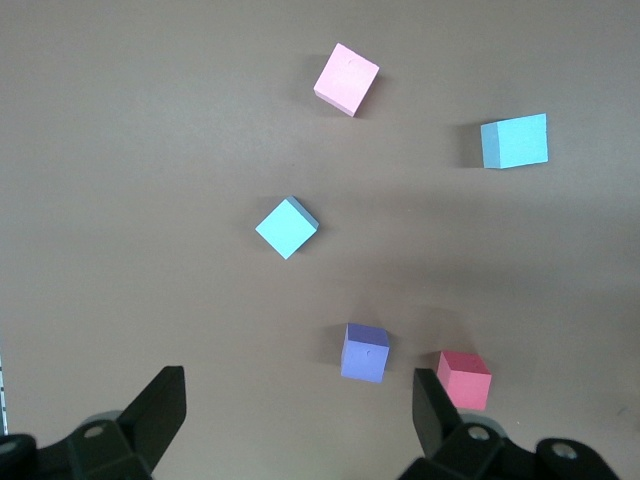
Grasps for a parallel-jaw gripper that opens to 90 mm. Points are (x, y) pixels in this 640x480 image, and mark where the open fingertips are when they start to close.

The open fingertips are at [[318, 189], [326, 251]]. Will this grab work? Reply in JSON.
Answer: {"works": false, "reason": "slips"}

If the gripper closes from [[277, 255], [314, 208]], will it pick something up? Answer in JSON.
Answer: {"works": true}

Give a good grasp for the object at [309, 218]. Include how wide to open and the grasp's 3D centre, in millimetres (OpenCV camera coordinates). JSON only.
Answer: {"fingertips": [[269, 205], [307, 246]], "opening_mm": 79, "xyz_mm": [-49, -26, 556]}

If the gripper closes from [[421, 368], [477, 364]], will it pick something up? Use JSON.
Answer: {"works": false, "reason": "finger_hits_object"}

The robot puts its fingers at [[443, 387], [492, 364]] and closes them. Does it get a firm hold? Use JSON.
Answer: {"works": true}

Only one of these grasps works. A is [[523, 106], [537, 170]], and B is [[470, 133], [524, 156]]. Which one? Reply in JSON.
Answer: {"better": "A", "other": "finger_hits_object"}

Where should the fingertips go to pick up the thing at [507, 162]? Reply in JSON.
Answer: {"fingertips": [[503, 110], [526, 171]]}

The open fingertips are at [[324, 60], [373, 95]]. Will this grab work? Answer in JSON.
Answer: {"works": true}

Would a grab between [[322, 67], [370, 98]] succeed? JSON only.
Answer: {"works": true}

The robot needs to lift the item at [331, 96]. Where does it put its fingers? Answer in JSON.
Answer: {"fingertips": [[319, 67], [372, 98]]}

